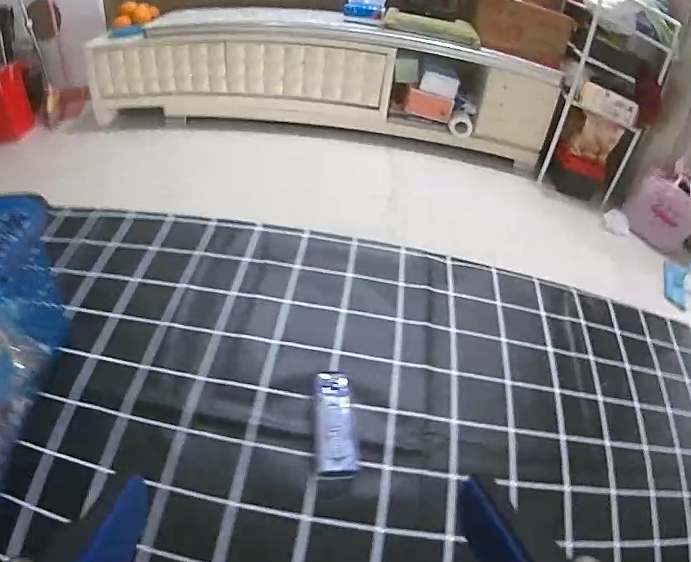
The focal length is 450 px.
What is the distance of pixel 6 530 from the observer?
0.689ft

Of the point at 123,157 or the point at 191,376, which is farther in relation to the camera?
the point at 123,157

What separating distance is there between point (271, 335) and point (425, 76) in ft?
4.292

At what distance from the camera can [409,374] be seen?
354mm

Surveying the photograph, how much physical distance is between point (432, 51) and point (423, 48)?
0.032 meters

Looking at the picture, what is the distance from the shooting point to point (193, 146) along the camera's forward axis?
1.435m

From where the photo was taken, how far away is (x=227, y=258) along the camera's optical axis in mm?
427

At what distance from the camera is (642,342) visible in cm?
41.9

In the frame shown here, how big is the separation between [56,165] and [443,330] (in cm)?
156.9

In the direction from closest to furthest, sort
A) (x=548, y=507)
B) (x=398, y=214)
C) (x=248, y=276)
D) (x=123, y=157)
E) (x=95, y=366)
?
1. (x=548, y=507)
2. (x=95, y=366)
3. (x=248, y=276)
4. (x=398, y=214)
5. (x=123, y=157)

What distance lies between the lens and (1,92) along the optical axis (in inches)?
51.68

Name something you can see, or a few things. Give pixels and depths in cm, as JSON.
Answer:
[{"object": "small purple-blue stick pack", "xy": [335, 424], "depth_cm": 29.3}]

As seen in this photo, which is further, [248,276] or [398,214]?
[398,214]

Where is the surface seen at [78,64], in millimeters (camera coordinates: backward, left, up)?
(-1643, 1202, 1093)

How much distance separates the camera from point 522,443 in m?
0.319

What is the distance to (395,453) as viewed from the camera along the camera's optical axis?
30.3cm

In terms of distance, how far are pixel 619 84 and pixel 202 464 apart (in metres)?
1.610

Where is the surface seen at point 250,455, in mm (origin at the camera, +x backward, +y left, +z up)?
(-288, 66, -121)
